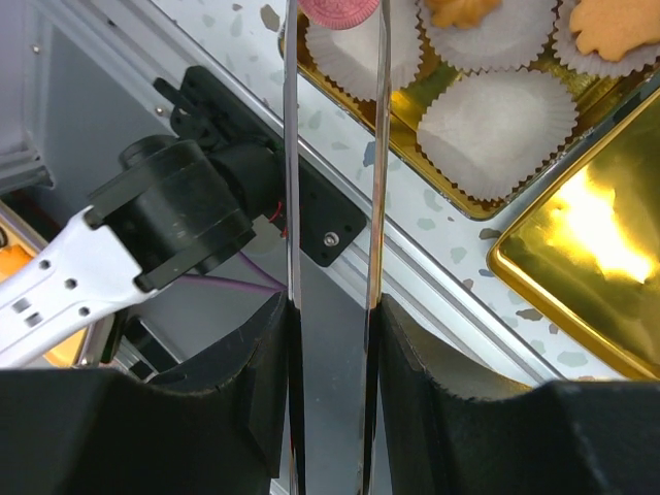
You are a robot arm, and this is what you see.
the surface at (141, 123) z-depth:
40.0 cm
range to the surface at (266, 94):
32.6 cm
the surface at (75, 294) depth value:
23.6 cm
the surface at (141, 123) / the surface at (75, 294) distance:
22.9 cm
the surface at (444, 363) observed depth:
8.4 cm
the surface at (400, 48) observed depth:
23.8 cm
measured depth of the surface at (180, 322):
54.0 cm
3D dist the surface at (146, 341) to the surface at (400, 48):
53.9 cm
